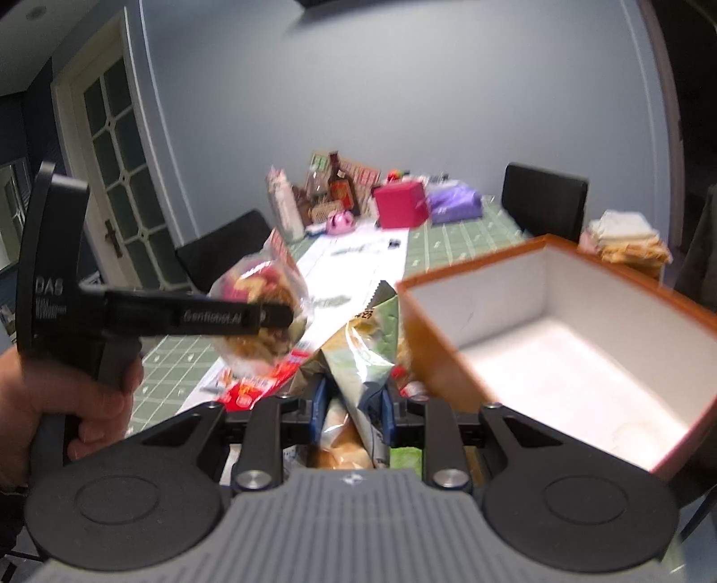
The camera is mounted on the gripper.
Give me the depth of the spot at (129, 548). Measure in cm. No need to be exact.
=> Close to 3 centimeters.
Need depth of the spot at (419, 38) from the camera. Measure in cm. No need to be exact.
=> About 89 centimeters from the camera.
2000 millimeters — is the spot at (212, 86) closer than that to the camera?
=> Yes
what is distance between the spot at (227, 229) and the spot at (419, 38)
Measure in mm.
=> My estimate is 958 millimeters.
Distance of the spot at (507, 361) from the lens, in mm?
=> I'd say 361 millimeters.
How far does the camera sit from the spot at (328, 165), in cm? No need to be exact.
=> Around 117 centimeters.
